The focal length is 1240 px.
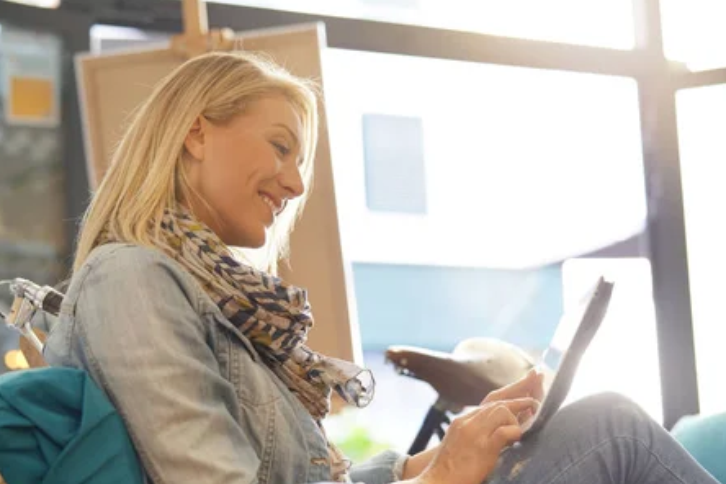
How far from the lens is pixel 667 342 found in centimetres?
430

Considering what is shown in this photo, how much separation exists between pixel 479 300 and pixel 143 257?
2926mm

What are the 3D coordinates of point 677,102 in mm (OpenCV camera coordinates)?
(1116, -496, 4471)

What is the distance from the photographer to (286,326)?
1.56 meters

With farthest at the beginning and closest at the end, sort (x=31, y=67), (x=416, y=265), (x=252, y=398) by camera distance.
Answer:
(x=416, y=265) → (x=31, y=67) → (x=252, y=398)

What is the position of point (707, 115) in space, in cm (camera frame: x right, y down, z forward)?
(123, -45, 452)

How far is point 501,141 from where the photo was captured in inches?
171

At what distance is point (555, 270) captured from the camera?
4374 mm

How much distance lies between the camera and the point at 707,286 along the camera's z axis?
14.6 feet

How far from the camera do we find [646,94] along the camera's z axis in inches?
175

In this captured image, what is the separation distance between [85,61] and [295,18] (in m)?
1.01

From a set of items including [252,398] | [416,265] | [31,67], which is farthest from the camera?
[416,265]

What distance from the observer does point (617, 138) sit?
4.48m

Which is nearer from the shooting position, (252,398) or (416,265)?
(252,398)

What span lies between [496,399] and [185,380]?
609 millimetres

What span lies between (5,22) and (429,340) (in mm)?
1708

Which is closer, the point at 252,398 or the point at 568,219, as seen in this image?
the point at 252,398

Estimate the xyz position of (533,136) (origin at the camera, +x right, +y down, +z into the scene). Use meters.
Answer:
(0.60, -0.37, 4.39)

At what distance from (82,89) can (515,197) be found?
6.08 feet

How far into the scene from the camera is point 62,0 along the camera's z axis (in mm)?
3560

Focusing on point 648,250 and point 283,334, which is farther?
point 648,250

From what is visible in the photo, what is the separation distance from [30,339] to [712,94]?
10.7 ft

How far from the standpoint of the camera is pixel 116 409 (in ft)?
4.40
